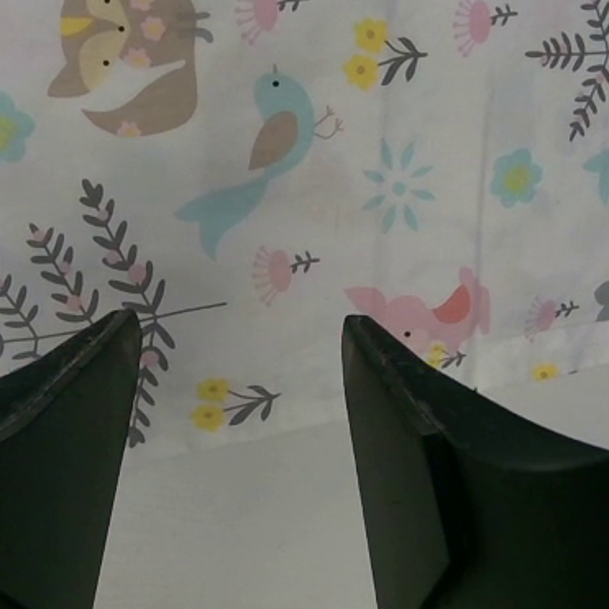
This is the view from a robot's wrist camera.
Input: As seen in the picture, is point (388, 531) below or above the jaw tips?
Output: Below
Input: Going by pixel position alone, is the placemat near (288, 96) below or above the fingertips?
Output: Above
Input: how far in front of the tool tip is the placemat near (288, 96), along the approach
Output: 13.2 cm
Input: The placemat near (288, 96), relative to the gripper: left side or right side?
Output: Right
